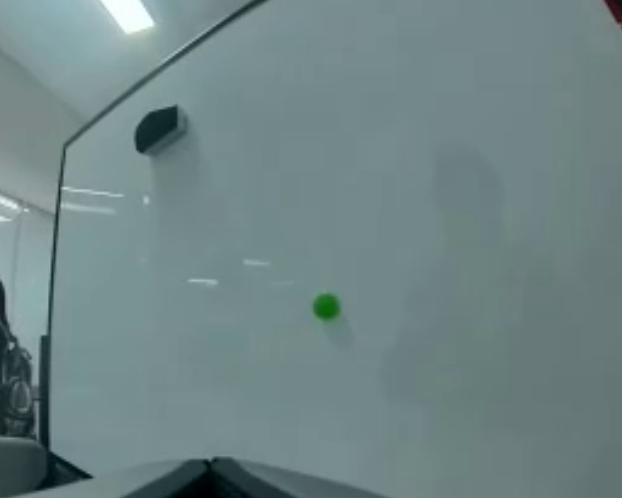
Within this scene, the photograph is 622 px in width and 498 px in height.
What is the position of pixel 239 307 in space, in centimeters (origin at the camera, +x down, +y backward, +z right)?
(8.1, -50.0, -9.8)

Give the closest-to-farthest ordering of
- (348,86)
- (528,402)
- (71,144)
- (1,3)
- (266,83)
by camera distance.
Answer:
(528,402)
(348,86)
(266,83)
(71,144)
(1,3)

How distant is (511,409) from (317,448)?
0.714 feet

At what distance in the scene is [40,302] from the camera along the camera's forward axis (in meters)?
2.669

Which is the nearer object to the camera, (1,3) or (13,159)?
(1,3)

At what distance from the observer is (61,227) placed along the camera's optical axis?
0.823m

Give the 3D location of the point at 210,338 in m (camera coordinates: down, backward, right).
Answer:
(0.133, -0.515, -0.145)

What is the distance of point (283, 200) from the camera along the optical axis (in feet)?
1.629

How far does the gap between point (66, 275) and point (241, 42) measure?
67.0 cm

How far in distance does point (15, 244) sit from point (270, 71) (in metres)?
3.059

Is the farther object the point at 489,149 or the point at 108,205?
the point at 108,205

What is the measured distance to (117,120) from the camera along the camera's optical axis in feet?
2.472

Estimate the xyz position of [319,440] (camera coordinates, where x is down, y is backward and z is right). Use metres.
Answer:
(0.226, -0.410, 0.018)

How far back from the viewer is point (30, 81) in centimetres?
244.5

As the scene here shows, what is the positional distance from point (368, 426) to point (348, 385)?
5.1 cm

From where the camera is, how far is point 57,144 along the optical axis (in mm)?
2836

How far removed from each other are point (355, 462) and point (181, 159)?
0.543 metres

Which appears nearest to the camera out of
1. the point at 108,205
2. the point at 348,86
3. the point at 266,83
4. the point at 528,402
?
the point at 528,402

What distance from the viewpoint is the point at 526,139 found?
14.50 inches

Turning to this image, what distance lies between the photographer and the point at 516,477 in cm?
31.3

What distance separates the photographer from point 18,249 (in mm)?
2458

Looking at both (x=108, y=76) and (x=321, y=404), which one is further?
(x=108, y=76)

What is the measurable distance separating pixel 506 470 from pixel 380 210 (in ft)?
0.979
